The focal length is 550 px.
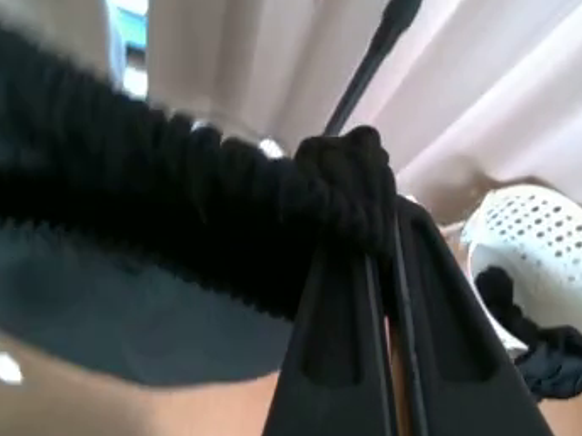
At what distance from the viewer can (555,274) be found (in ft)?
4.322

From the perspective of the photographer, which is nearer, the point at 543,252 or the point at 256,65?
the point at 256,65

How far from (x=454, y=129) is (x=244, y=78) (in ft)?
1.341

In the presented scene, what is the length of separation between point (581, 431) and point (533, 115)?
879 mm

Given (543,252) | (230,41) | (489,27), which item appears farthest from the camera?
(543,252)

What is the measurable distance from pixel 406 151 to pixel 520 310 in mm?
529

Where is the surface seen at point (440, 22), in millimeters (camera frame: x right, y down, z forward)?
(243, -316, 883)

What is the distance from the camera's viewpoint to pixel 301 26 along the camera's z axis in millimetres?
946

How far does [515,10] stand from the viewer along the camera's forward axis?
0.781 meters

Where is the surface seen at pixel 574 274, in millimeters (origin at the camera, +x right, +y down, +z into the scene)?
(682, 136, 1269)

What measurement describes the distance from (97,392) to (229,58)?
28.00 inches

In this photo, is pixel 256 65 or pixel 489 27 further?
pixel 256 65

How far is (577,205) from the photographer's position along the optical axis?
1187 millimetres

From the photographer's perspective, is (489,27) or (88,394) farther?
(88,394)

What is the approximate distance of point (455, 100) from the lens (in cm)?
97.2

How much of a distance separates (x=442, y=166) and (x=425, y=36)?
0.374m

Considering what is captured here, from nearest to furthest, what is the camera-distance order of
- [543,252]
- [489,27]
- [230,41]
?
[489,27] < [230,41] < [543,252]

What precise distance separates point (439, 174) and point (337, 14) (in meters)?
0.503

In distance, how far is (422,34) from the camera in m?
0.908

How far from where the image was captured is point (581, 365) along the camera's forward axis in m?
1.023

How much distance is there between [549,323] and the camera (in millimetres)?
1295

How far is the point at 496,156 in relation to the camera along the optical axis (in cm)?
111.1

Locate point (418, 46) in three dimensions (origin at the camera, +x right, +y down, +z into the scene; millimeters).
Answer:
(220, -295, 942)
